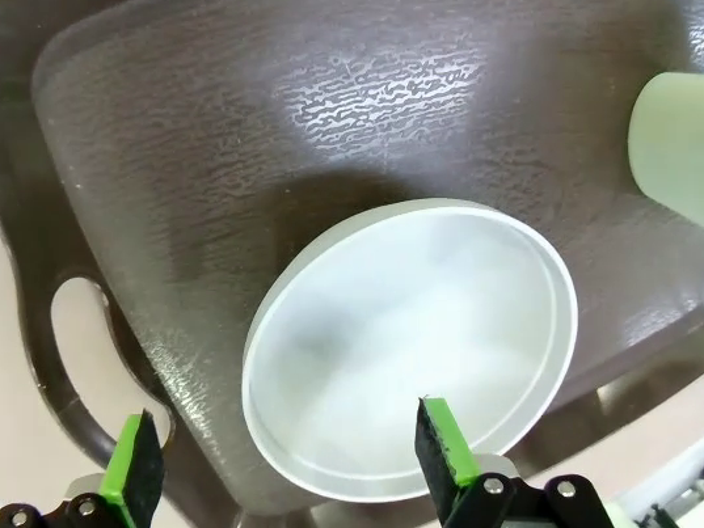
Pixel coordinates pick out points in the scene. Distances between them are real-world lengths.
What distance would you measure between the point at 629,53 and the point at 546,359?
141 millimetres

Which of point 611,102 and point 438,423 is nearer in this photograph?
point 438,423

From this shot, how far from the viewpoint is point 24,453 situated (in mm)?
185

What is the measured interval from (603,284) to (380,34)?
0.164 meters

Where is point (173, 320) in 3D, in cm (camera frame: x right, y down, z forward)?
(-6.9, 2.2, 17.4)

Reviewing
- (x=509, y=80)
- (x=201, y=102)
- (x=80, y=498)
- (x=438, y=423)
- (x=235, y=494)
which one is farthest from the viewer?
(x=235, y=494)

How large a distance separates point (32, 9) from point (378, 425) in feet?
0.636

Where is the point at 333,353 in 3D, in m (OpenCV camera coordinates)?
(-0.007, 0.033, 0.173)

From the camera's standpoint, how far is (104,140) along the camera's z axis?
0.143 m

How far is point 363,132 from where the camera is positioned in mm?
164

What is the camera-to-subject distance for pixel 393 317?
0.177m

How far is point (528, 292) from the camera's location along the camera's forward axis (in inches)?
6.55

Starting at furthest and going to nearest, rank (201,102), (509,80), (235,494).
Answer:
(235,494) > (509,80) > (201,102)

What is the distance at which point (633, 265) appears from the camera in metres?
0.222

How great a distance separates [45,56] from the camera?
126mm

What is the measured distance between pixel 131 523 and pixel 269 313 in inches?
2.60

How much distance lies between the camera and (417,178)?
0.576 ft

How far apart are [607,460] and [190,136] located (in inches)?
14.06

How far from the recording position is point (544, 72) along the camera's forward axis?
17.0 cm

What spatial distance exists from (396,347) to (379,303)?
0.072ft

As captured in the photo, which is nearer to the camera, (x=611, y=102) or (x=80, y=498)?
(x=80, y=498)

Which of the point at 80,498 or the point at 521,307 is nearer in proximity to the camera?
the point at 80,498

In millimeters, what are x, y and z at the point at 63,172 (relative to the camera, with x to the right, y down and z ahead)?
(-100, -33, 143)
